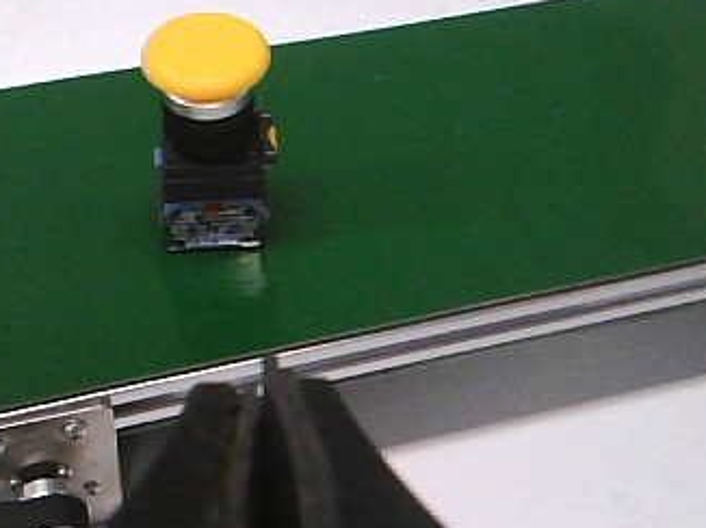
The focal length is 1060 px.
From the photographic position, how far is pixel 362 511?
0.291 feet

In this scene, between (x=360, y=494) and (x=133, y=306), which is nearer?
(x=360, y=494)

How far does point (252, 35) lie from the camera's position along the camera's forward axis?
0.30 m

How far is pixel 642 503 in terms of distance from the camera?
15.02 inches

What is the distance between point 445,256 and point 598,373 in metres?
0.10

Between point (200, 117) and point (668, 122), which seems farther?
point (668, 122)

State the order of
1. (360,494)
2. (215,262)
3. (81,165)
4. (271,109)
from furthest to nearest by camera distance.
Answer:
1. (271,109)
2. (81,165)
3. (215,262)
4. (360,494)

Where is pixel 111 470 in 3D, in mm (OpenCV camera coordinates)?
(-76, 65, 333)

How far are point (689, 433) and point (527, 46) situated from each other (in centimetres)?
16.1

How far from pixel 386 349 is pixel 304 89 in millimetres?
122

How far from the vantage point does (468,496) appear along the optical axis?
37.7 cm

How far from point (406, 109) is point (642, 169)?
0.287ft

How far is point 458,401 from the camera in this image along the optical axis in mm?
402

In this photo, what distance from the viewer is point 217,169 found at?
0.32m

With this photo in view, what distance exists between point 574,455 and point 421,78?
15.2 centimetres

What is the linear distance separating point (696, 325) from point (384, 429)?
0.13 meters

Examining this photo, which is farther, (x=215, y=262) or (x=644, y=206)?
(x=644, y=206)

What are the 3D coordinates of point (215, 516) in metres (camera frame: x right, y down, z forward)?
(-0.011, 0.021, 0.087)

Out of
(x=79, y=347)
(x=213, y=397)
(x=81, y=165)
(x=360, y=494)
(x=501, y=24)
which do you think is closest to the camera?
(x=360, y=494)

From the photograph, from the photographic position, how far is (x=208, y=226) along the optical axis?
0.34 m

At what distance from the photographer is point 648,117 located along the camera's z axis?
410mm

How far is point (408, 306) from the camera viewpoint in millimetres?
342

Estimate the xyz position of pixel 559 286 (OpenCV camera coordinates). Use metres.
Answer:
(0.066, 0.007, 0.352)
